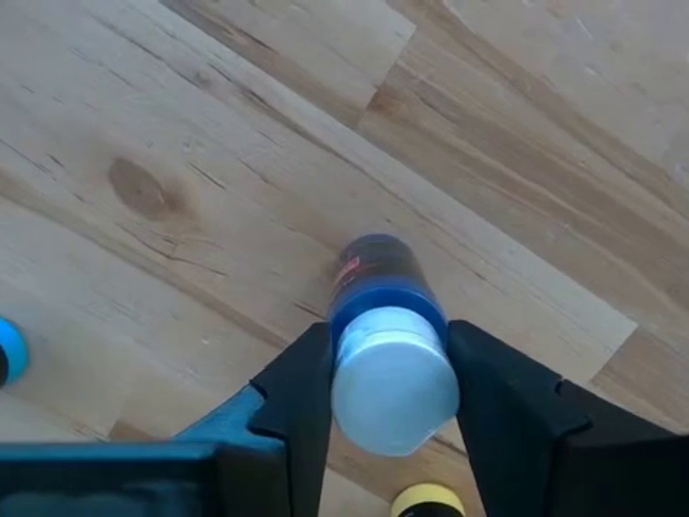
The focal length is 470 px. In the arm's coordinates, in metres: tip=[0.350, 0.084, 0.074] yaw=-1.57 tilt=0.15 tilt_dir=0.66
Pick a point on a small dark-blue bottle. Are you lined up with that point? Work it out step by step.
Small dark-blue bottle: pixel (376, 273)
Spot straight below the gripper: (397, 337)
Error right in the image ≈ -0.006 m
Error up in the image ≈ 0.008 m
Image right, in the arm's axes = (cos(yaw), sin(yaw)) = (cos(-1.57), sin(-1.57)) = (0.001, -1.000)
Image up, in the arm's axes = (-sin(yaw), cos(yaw)) = (1.000, 0.001)
Move = error right × image right + error up × image up = -0.006 × (0.001, -1.000) + 0.008 × (1.000, 0.001) = (0.008, 0.006) m
Goal = tip + move = (0.350, 0.084) + (0.008, 0.006) = (0.358, 0.090) m
Length of the move = √(0.008² + 0.006²) = 0.010 m
Lined up (within 0.02 m)? 0.010 < 0.02, so yes
